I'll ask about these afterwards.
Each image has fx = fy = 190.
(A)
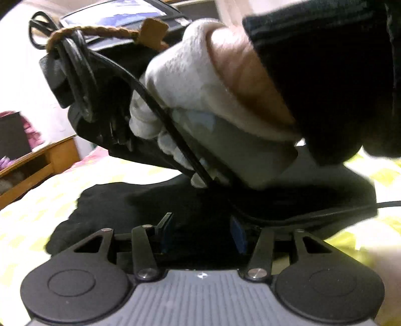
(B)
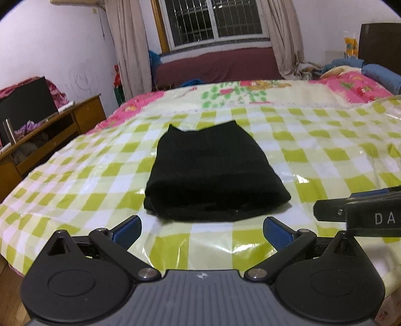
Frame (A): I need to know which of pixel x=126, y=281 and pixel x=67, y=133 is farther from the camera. pixel x=67, y=133
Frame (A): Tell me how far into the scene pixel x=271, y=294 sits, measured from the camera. 5.0 centimetres
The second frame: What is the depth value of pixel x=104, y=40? 173.8 centimetres
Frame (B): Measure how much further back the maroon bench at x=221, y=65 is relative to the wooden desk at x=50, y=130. 81.6 centimetres
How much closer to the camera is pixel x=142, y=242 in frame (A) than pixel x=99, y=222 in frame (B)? 20.7 centimetres
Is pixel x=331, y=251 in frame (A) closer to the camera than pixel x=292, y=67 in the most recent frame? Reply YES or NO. YES
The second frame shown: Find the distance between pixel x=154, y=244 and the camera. 23.5 centimetres
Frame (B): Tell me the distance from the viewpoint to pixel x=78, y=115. 116.9 centimetres
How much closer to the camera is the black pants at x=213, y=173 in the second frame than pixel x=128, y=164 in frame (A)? 23.0 centimetres
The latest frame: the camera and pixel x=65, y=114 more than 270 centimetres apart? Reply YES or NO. NO
